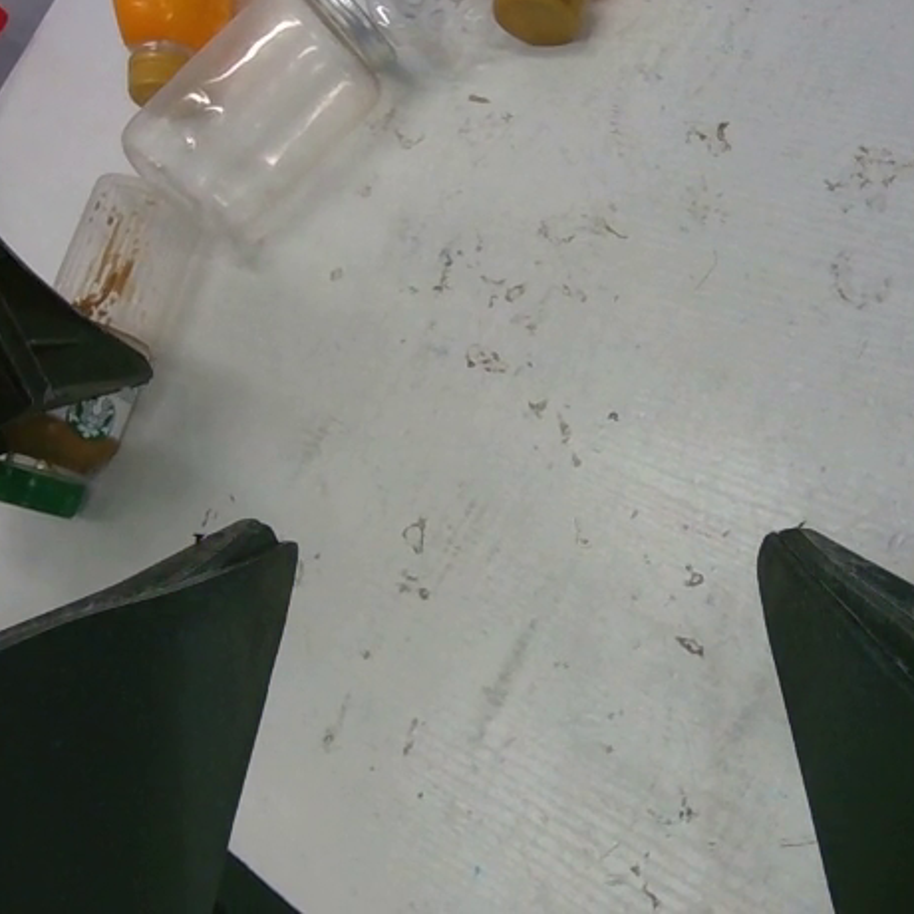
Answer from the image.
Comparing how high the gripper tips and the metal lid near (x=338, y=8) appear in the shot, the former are lower.
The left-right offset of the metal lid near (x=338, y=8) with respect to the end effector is 4 inches to the left.
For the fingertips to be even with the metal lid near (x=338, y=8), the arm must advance 13 inches.
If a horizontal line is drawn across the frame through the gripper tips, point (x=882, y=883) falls below it.
